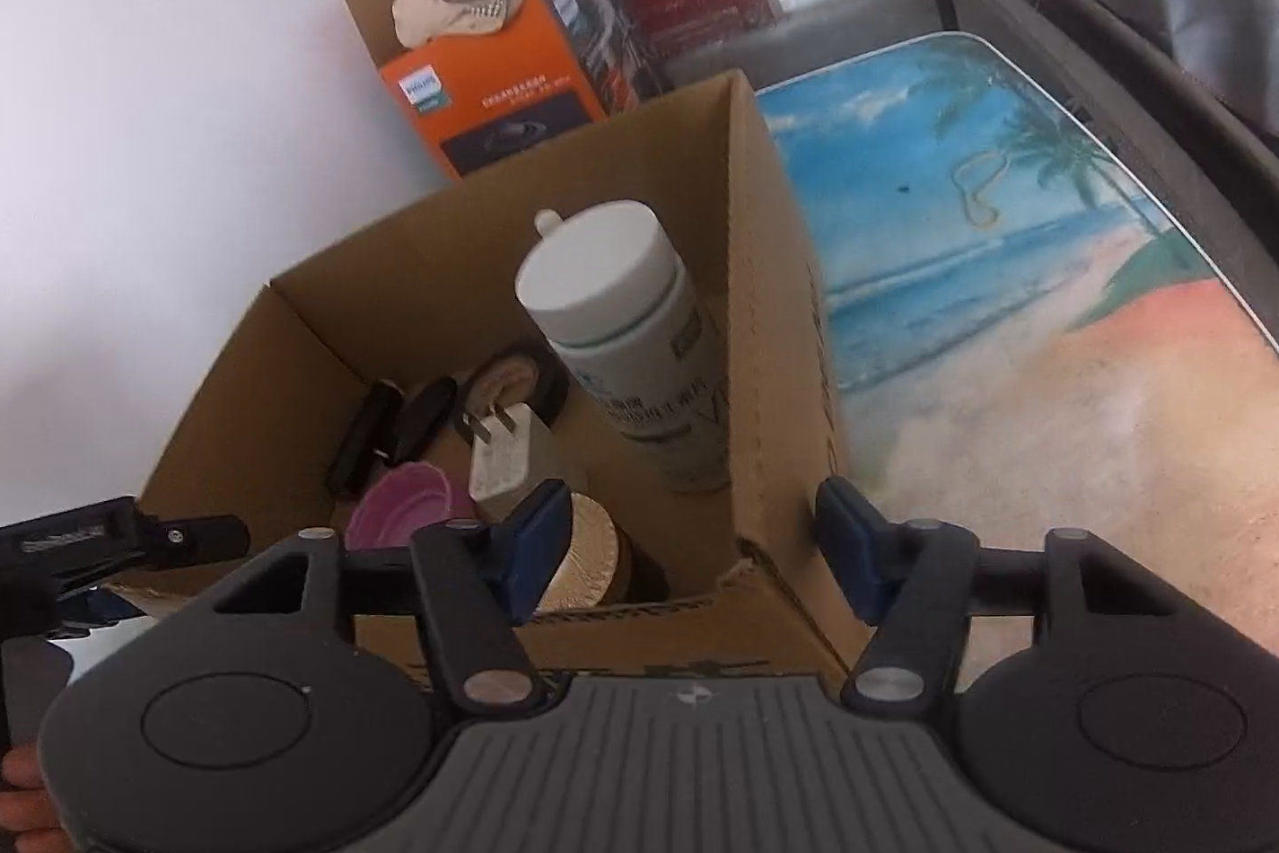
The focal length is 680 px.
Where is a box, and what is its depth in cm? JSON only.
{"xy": [573, 58], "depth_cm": 115.4}
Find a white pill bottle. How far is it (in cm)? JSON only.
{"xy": [608, 290], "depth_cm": 18.9}
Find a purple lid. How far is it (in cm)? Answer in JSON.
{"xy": [413, 496], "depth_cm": 28.4}
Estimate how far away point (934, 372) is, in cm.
25.5
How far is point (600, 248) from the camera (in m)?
0.205
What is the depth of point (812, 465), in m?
0.147
